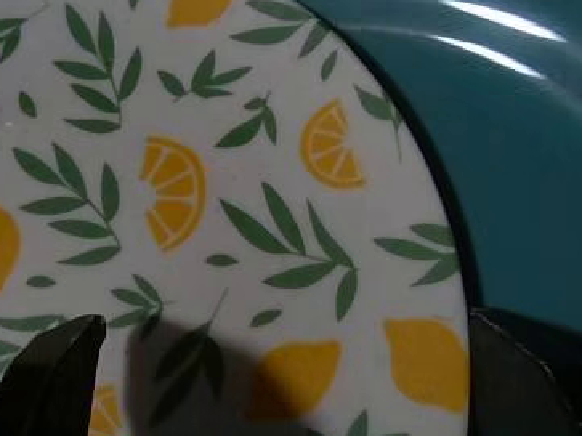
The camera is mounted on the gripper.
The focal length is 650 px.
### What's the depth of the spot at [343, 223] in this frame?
Seen from the camera, the spot at [343, 223] lies at a depth of 11.8 cm.

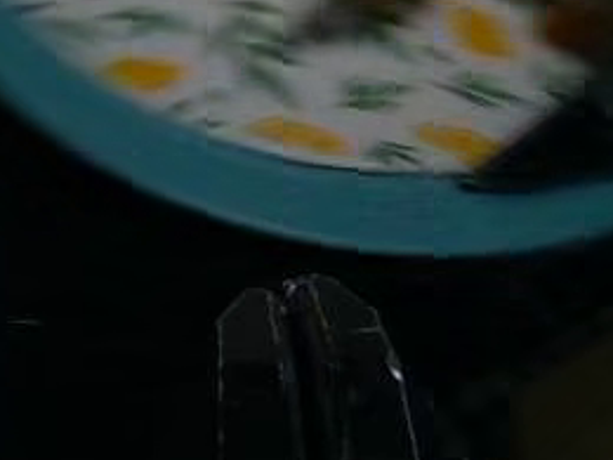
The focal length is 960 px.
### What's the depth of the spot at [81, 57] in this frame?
Seen from the camera, the spot at [81, 57] lies at a depth of 19.0 cm.

